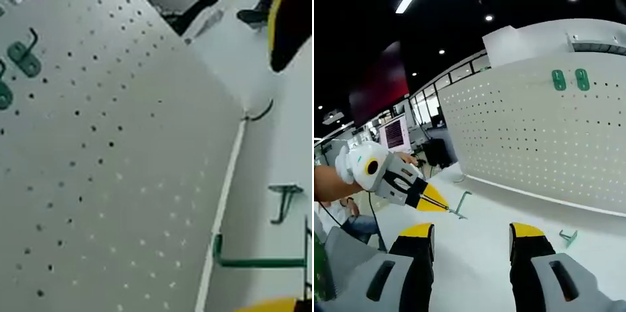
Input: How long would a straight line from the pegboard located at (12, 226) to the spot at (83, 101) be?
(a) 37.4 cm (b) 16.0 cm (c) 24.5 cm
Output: (b)
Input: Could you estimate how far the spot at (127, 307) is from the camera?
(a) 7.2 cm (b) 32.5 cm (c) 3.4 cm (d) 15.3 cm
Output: (b)
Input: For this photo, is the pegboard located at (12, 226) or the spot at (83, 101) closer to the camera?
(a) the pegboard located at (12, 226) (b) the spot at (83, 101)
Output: (a)
